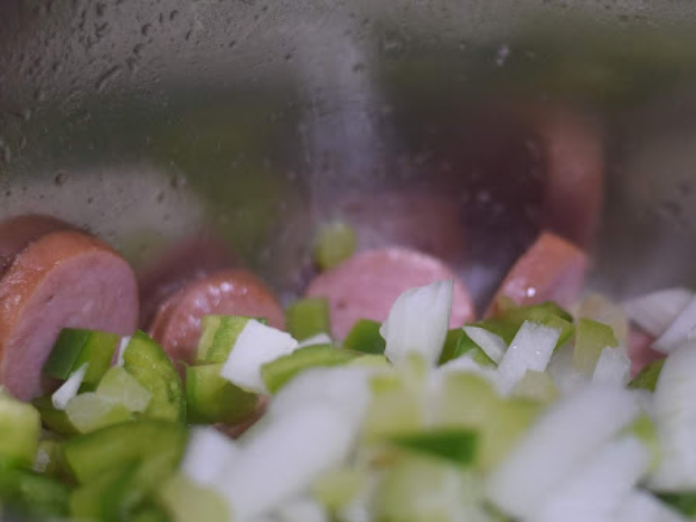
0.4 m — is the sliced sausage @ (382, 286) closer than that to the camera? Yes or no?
yes
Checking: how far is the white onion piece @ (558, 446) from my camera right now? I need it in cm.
The depth is 20.0 cm.
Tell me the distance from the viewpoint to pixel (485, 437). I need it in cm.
I'd say 19.8 cm.
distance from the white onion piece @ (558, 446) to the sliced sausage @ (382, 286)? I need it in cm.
I'd say 8.8 cm.
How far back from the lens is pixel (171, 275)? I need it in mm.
About 268 mm from the camera.
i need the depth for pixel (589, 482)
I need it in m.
It's 0.201 m away.
